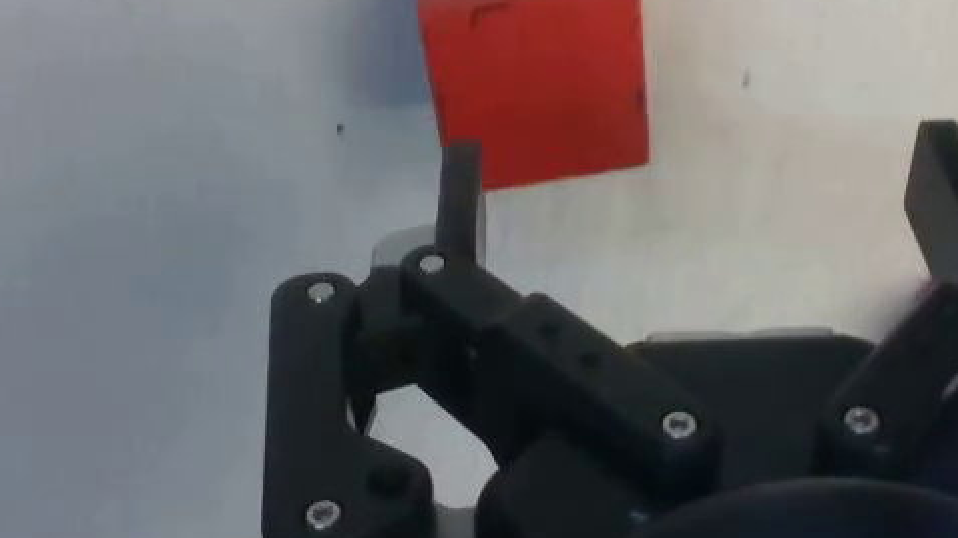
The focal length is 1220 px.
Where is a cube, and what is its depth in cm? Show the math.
Location: (529, 41)
Endpoints: (427, 62), (641, 31)
Size in pixels = √((641 - 427)² + (62 - 31)²) = 216 px
Real size ≈ 4.8 cm
Distance from the camera = focal length × real size / size in pixels = 1220 × 4.8 / 216 = 27.1 cm
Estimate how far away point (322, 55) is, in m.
0.33
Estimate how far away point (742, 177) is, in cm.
35.9
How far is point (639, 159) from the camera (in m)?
0.29
